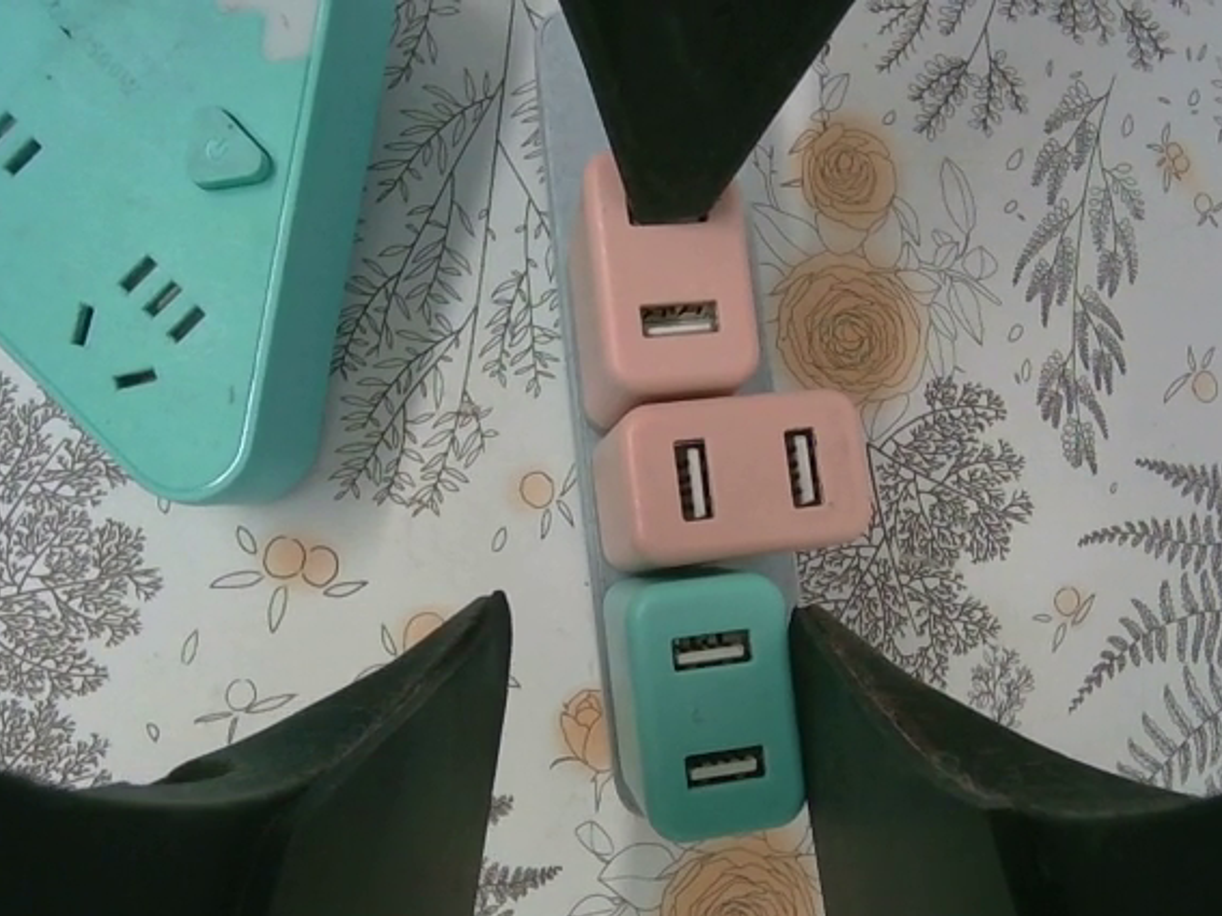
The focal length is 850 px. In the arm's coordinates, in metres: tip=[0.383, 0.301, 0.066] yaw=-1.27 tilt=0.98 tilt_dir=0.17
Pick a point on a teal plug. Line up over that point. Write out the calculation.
Teal plug: pixel (707, 701)
Going straight down, the gripper lands at: (647, 622)
Offset right in the image ≈ 0.006 m
Offset up in the image ≈ -0.011 m
Image right, in the arm's axes = (cos(yaw), sin(yaw)) = (cos(-1.27), sin(-1.27)) = (0.296, -0.955)
Image up, in the arm's axes = (-sin(yaw), cos(yaw)) = (0.955, 0.296)
Move = offset right × image right + offset up × image up = 0.006 × (0.296, -0.955) + (-0.011) × (0.955, 0.296) = (-0.009, -0.009) m
New position = tip + move = (0.383, 0.301) + (-0.009, -0.009) = (0.374, 0.292) m
Length of the move = √((-0.009)² + (-0.009)²) = 0.013 m
Lined up to begin with (within 0.02 m)? 0.013 < 0.02, so yes
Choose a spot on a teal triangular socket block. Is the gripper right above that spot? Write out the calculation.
Teal triangular socket block: pixel (158, 216)
Going straight down, the gripper lands at: (647, 622)
Offset right in the image ≈ -0.090 m
Offset up in the image ≈ 0.074 m
Image right, in the arm's axes = (cos(yaw), sin(yaw)) = (cos(-1.27), sin(-1.27)) = (0.296, -0.955)
Image up, in the arm's axes = (-sin(yaw), cos(yaw)) = (0.955, 0.296)
Move = offset right × image right + offset up × image up = -0.090 × (0.296, -0.955) + 0.074 × (0.955, 0.296) = (0.044, 0.108) m
New position = tip + move = (0.383, 0.301) + (0.044, 0.108) = (0.427, 0.409) m
Length of the move = √(0.044² + 0.108²) = 0.117 m
Lined up (within 0.02 m)? 0.117 ≥ 0.02, so no
